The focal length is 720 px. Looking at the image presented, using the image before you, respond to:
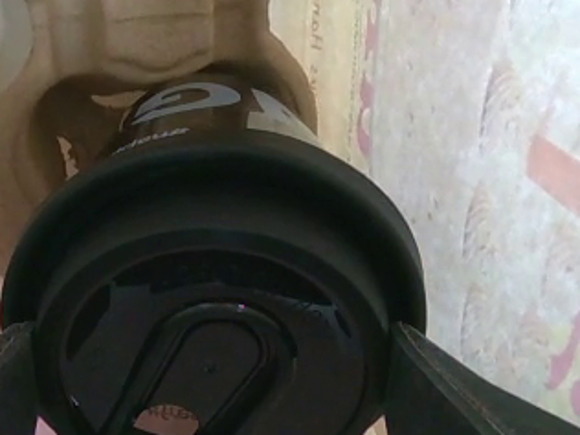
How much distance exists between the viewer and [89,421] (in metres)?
0.14

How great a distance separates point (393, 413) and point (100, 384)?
0.189 ft

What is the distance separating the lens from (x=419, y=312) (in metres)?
0.15

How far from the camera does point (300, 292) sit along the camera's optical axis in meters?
0.13

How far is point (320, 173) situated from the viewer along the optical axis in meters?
0.13

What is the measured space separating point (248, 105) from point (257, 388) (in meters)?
0.06

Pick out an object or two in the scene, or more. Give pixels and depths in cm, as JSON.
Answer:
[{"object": "takeout coffee cup", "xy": [210, 294], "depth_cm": 13.1}]

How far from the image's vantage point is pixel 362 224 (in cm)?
13.8

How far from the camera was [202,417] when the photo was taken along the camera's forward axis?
146mm

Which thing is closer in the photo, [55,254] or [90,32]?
[55,254]

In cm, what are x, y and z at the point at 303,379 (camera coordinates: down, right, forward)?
(3.1, 0.2, 13.9)

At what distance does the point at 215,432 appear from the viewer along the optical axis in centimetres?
14.7

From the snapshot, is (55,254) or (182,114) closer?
(55,254)

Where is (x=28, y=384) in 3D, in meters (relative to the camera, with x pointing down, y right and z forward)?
(0.031, -0.048, 0.128)

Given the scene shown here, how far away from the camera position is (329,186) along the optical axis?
135mm

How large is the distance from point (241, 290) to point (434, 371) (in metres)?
0.04

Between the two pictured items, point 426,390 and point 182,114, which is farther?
point 182,114

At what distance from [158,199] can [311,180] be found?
0.092 feet
